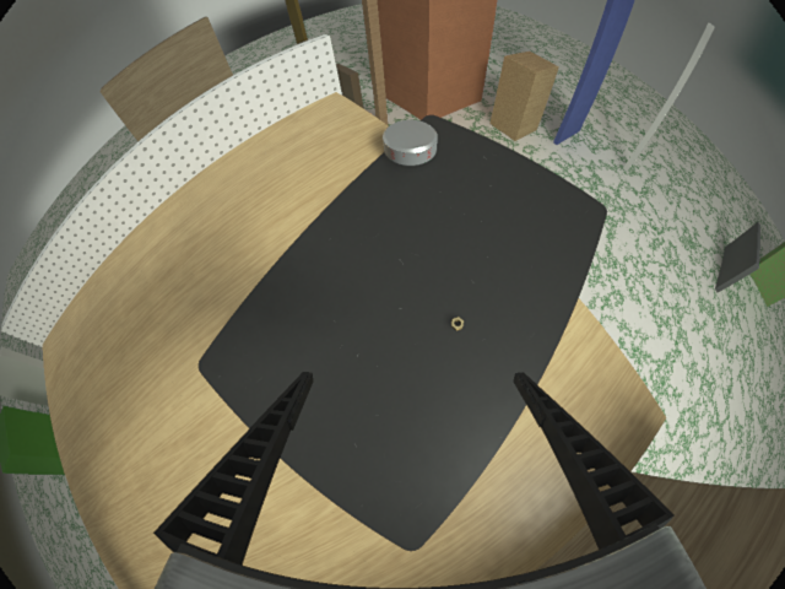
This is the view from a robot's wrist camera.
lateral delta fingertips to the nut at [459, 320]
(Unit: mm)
63 mm to the right

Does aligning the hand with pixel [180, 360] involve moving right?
no

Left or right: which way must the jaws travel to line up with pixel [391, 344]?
left

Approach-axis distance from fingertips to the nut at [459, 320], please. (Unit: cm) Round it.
18 cm

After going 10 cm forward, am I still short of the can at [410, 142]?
yes

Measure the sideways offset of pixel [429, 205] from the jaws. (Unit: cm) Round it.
4 cm to the right

